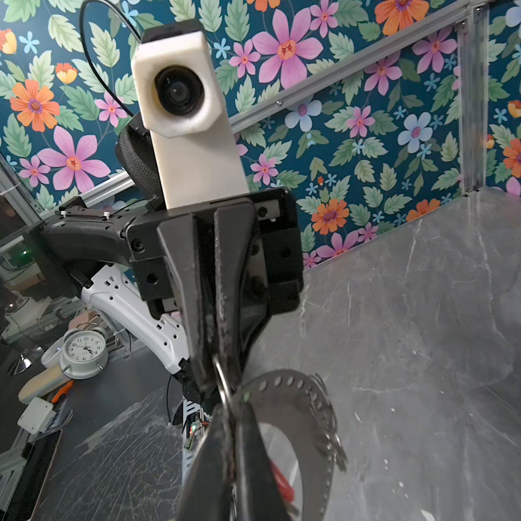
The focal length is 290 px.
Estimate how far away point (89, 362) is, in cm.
74.5
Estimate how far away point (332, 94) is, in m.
0.665
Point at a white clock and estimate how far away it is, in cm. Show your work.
Pixel: (83, 361)
Edges: (79, 330), (87, 377)
Apparent size = sqrt((87 - 79)^2 + (377 - 330)^2) = 48 px
Actual size: about 11.9 cm
Depth = focal length * actual size / apparent size = 290 * 11.9 / 48 = 71.9 cm
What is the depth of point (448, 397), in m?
0.420
